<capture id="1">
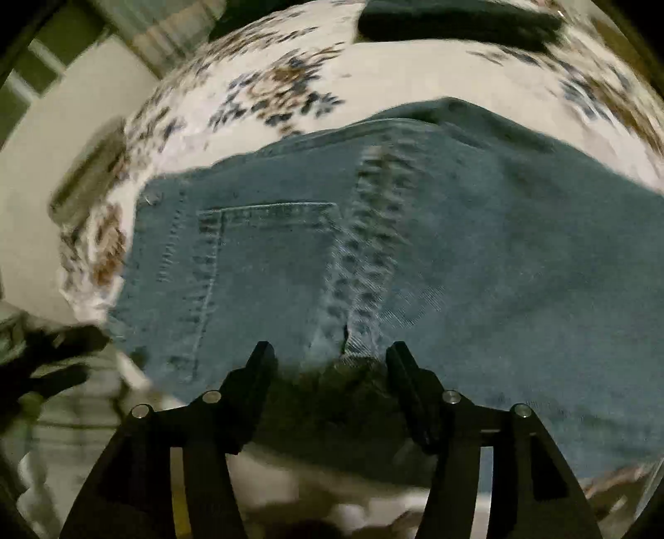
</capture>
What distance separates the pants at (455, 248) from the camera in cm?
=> 12.3 cm
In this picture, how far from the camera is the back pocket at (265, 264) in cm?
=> 16.0 cm
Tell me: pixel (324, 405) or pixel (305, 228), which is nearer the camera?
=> pixel (324, 405)
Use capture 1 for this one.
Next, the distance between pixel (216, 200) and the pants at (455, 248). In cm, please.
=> 17.8 cm
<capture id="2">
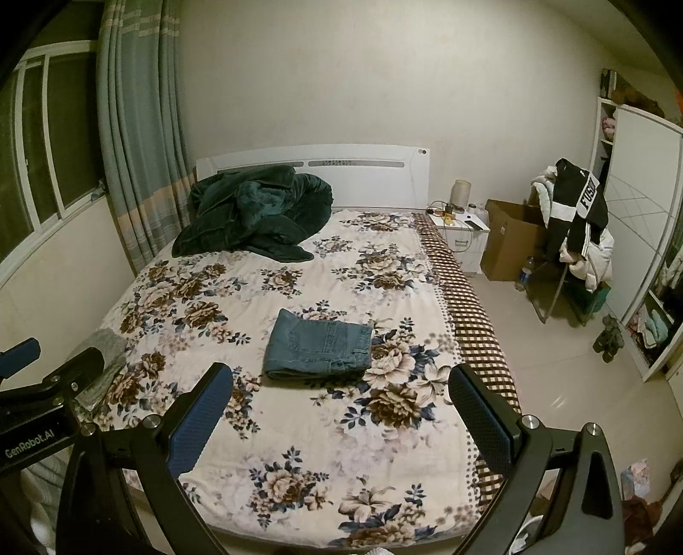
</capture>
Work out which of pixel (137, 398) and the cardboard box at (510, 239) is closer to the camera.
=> pixel (137, 398)
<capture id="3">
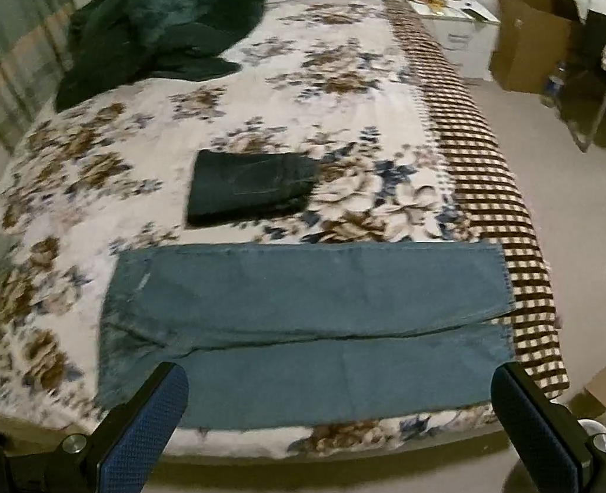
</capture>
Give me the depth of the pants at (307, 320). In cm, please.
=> 62.1 cm
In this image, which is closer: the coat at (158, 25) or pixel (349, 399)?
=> pixel (349, 399)
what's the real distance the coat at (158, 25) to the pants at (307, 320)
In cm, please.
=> 112.4 cm
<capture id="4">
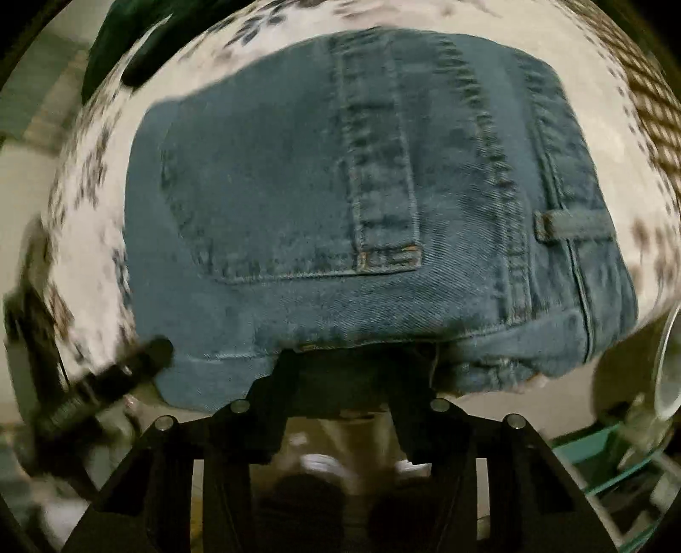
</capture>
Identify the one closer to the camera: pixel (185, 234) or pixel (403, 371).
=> pixel (403, 371)
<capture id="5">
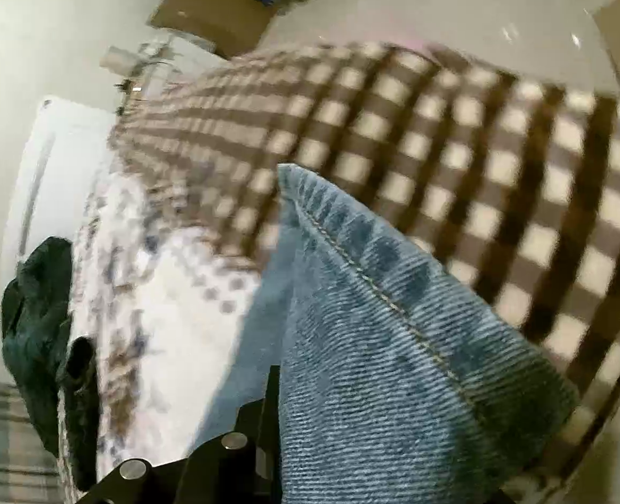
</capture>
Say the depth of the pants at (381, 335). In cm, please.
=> 7.5 cm
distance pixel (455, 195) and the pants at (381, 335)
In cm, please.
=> 8.9 cm
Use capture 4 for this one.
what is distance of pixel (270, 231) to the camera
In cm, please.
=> 11.0 cm
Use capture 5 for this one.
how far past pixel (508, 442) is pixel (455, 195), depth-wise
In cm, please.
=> 8.8 cm
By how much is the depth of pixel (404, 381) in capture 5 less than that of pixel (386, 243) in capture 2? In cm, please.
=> 132.8 cm
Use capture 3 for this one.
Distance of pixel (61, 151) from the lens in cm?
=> 100.5 cm
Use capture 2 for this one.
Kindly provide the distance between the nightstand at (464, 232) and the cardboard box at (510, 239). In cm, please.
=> 40.7 cm
